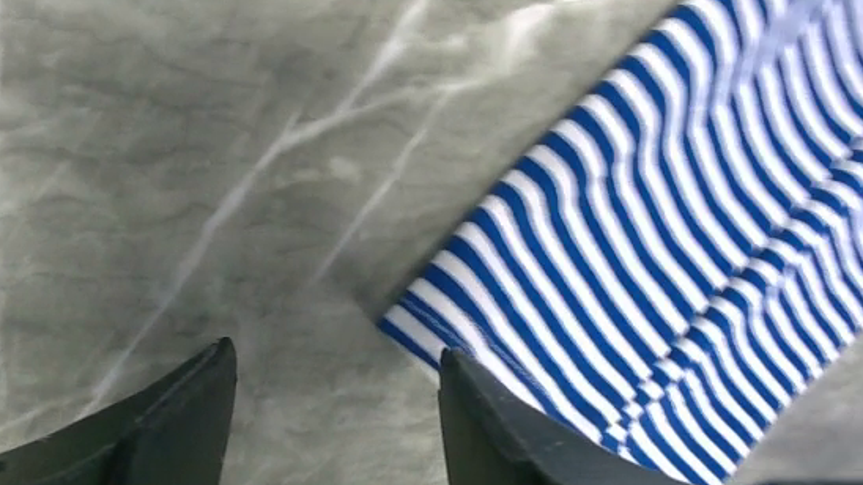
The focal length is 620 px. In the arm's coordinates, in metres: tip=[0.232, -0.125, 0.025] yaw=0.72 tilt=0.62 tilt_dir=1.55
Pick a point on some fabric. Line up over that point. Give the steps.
Fabric: at (657, 277)
Where the gripper would land: (309, 326)
Gap right in the picture ≈ 0.116 m
Gap up in the picture ≈ -0.002 m
Picture right, in the arm's axes = (cos(yaw), sin(yaw)) = (cos(0.72), sin(0.72)) = (0.752, 0.659)
Picture up, in the arm's axes = (-sin(yaw), cos(yaw)) = (-0.659, 0.752)
Move = gap right × picture right + gap up × picture up = 0.116 × (0.752, 0.659) + (-0.002) × (-0.659, 0.752) = (0.089, 0.075) m
New position = tip + move = (0.232, -0.125) + (0.089, 0.075) = (0.321, -0.050) m
Length of the move = √(0.089² + 0.075²) = 0.116 m
Lined up before the move (within 0.02 m)? 0.116 ≥ 0.02, so no
